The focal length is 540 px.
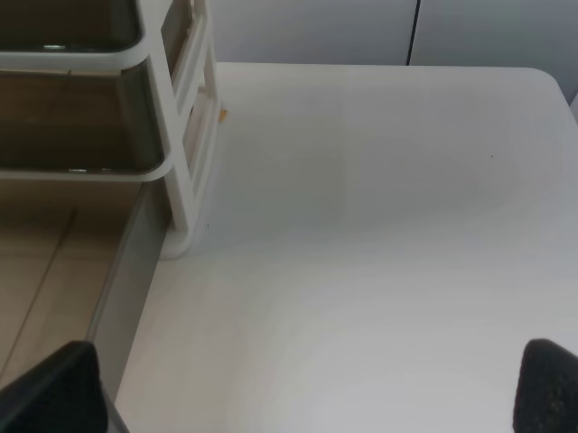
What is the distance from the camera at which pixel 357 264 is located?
448 millimetres

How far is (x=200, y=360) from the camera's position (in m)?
0.391

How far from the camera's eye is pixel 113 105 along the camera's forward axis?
33.7cm

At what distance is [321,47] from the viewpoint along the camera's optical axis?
731mm

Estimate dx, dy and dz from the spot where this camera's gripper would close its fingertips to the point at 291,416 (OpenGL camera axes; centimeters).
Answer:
(-0.2, -9.9, -24.3)

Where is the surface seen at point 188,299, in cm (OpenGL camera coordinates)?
(-7.7, -6.2, -42.5)

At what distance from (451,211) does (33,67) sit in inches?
13.72

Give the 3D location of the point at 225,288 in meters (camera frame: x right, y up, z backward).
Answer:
(-0.049, -0.054, -0.432)

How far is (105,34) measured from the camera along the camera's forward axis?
308 millimetres

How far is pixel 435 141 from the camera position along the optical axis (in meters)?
0.553

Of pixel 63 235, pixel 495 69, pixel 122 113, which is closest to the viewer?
pixel 122 113

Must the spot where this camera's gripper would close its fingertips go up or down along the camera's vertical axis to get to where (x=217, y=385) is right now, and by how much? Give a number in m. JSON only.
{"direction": "down", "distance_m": 0.083}

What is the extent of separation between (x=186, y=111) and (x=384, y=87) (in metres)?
0.279

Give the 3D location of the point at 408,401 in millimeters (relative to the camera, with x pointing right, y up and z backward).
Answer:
(82, -122, -370)

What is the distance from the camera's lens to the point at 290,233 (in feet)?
1.547

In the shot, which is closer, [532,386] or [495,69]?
[532,386]

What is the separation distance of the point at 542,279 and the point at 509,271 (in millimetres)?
25

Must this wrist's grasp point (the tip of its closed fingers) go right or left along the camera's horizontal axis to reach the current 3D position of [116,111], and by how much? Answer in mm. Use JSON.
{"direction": "left", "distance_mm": 110}

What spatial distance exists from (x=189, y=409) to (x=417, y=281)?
0.199 m

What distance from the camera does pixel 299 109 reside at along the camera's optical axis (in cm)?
58.9

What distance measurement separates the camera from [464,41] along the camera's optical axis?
0.713m

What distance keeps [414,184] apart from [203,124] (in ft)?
0.685

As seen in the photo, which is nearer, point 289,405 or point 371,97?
point 289,405

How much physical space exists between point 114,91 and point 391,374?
0.859 ft

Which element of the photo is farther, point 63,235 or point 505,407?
point 63,235

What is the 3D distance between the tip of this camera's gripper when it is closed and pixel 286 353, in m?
0.282

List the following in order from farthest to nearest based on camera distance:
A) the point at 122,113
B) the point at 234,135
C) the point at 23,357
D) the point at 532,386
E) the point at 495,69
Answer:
1. the point at 495,69
2. the point at 234,135
3. the point at 23,357
4. the point at 122,113
5. the point at 532,386
